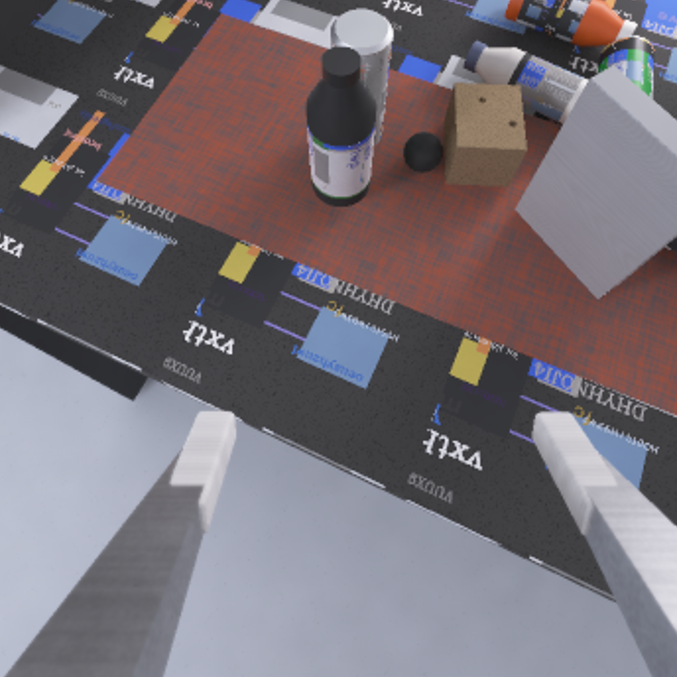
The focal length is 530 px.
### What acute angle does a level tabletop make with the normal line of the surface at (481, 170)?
Roughly 0°.

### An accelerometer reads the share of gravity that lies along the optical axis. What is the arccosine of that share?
Roughly 18°.

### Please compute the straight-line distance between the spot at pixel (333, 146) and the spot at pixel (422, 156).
Roughly 4.4 inches.

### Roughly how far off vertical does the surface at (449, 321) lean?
Roughly 89°.

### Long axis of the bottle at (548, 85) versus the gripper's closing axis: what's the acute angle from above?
Roughly 32°.

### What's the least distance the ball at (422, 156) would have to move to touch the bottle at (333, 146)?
Roughly 1.4 inches.

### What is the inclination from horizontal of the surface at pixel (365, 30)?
Roughly 0°.

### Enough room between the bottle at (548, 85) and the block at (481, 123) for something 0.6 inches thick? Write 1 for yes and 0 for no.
1

